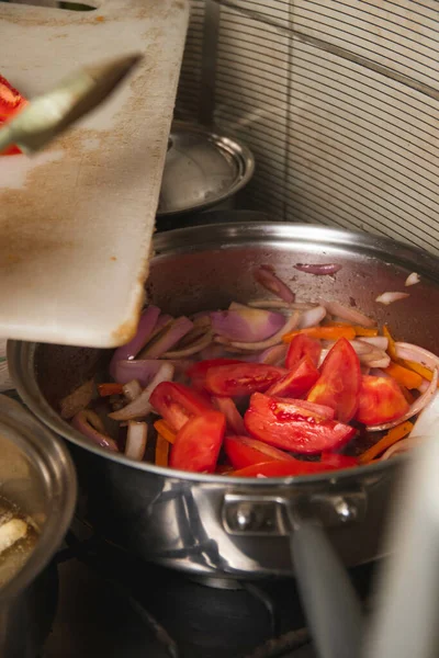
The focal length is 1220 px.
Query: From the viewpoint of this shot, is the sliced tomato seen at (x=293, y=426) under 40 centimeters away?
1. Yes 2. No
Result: 2
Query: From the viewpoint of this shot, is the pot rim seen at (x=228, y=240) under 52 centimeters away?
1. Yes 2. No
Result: 2
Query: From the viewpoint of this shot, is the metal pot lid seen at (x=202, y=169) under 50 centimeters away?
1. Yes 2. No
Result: 2
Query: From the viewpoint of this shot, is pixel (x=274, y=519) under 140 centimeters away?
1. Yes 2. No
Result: 1
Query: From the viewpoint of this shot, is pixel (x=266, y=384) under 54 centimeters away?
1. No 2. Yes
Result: 1
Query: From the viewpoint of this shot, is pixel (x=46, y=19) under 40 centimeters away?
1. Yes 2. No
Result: 2
